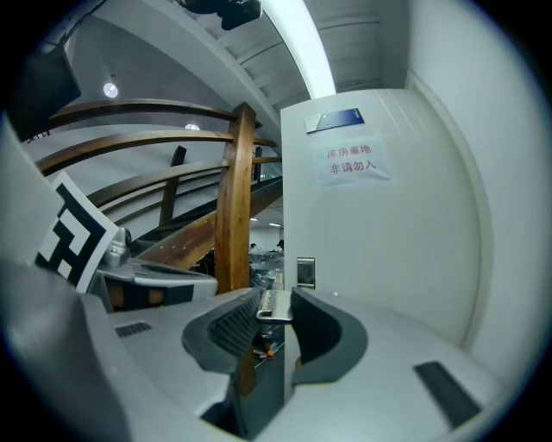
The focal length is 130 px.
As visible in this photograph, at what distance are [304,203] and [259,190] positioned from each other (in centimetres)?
74.8

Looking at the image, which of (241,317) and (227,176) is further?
(227,176)

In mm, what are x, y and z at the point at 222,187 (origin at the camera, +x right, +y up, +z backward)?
(-330, 213, -750)

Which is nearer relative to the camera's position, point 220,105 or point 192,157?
point 220,105

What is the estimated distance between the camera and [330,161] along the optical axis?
490mm

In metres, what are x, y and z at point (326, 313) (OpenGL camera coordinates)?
(0.028, -0.051, -0.062)

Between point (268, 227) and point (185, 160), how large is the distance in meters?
2.920

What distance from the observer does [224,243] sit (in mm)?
678

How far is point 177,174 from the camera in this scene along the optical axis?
466 millimetres

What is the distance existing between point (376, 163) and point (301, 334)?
22.90 inches

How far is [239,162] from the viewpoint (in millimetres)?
751

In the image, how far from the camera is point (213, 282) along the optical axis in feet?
0.472

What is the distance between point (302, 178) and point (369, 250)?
38.7 centimetres

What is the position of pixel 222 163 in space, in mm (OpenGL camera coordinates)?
(-320, 349, -702)

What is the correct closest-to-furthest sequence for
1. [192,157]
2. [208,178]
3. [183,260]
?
[183,260] → [192,157] → [208,178]

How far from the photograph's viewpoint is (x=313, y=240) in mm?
485

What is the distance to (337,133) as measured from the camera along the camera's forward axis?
0.487 m

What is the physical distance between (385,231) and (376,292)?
0.698ft

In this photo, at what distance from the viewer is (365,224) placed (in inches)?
16.06

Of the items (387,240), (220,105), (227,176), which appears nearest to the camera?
(387,240)

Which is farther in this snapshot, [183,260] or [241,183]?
[241,183]

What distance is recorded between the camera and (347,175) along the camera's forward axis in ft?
1.493

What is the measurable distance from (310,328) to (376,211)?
47.4cm
